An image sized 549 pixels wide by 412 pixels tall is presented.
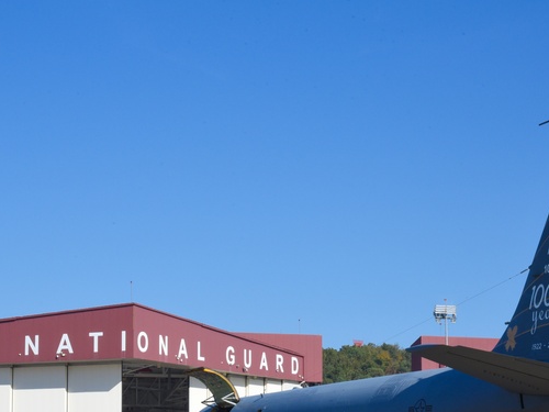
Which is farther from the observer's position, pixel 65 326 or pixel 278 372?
pixel 278 372

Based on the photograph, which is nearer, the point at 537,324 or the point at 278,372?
the point at 537,324

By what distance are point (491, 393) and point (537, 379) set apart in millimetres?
1622

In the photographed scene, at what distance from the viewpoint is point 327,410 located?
64.0 ft

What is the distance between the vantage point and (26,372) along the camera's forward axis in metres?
35.1

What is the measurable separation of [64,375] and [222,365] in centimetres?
697

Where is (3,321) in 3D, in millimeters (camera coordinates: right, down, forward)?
(-10031, 4273, 35207)

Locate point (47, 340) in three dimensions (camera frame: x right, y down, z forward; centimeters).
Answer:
(-819, 484, 3433)

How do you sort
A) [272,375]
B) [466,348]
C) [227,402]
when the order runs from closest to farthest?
[466,348]
[227,402]
[272,375]

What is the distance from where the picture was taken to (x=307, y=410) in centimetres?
2014

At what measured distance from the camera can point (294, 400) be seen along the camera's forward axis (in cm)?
2104

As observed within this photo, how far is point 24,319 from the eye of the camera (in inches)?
1376

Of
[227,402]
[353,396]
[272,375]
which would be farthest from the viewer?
[272,375]

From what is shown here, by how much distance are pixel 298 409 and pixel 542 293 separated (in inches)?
259

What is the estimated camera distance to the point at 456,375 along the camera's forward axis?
16.6m

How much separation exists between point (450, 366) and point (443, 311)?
5746cm

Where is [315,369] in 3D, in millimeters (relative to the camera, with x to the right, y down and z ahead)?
(2434, 9680, 56519)

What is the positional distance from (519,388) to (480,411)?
1302 millimetres

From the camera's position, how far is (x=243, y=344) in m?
41.0

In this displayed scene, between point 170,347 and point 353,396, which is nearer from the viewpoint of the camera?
point 353,396

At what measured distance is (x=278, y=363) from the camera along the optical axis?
44.0 m

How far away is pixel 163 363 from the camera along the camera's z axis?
3459cm

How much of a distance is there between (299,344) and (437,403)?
4400cm
